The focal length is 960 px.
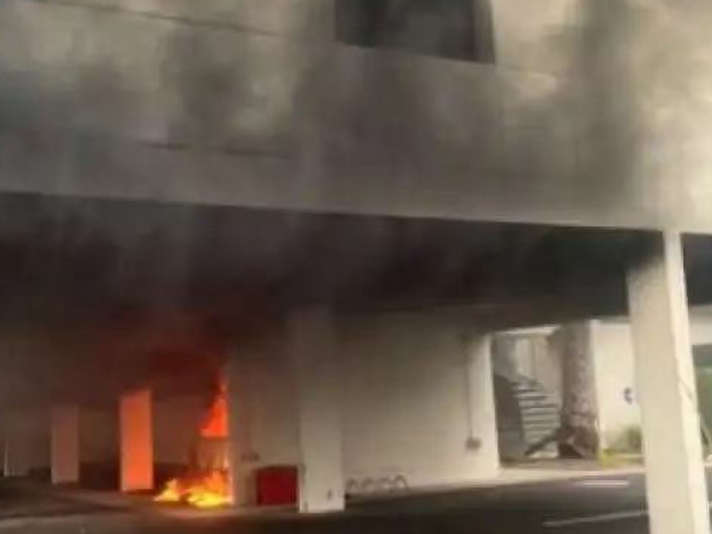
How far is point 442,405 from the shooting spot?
1671 cm

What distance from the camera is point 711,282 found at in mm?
9999

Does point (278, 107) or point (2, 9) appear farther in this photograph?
point (278, 107)

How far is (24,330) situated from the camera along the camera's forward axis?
11865 millimetres

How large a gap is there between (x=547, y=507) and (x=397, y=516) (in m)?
2.00

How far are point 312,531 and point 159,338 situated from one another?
4.05 meters

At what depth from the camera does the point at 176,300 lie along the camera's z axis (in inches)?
393

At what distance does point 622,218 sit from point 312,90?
2554 mm

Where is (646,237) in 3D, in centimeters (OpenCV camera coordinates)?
(202, -20, 698)

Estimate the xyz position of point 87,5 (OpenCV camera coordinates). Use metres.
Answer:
(-1.21, -1.18, 4.25)

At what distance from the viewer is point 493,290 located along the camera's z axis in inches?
442

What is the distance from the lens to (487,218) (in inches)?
223

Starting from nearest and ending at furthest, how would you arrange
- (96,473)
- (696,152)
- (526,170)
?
(526,170) < (696,152) < (96,473)

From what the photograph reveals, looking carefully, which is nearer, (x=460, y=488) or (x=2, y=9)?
(x=2, y=9)

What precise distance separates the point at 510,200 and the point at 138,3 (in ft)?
8.14

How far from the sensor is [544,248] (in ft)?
22.8

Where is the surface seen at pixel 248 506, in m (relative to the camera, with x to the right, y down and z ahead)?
(-1.58, 3.51, 13.83)

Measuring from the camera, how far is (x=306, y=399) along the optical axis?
1300 centimetres

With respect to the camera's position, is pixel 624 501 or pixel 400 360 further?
pixel 400 360

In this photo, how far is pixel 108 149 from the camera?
167 inches

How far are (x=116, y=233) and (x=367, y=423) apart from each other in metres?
10.9

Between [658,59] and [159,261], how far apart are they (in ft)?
12.2

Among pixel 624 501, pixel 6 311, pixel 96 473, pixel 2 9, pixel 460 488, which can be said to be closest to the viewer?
pixel 2 9
